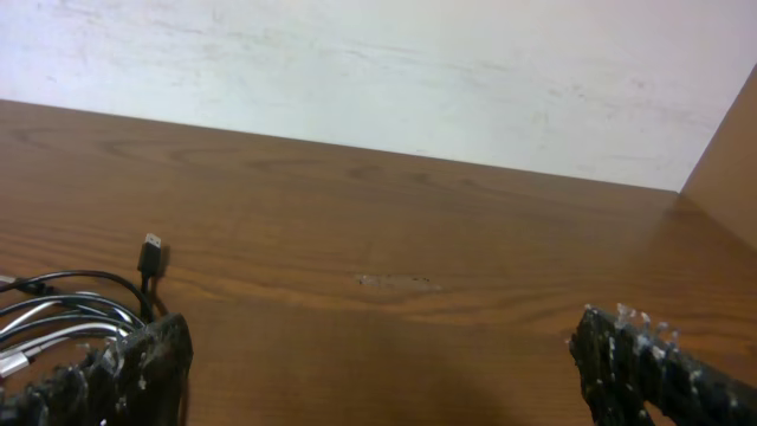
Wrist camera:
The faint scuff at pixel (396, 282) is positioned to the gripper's right.
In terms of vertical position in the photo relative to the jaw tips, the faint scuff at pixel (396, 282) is further up.
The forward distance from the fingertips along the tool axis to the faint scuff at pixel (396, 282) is 0.23 meters.
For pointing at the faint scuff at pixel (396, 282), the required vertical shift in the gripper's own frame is down.
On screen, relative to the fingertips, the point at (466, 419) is lower.
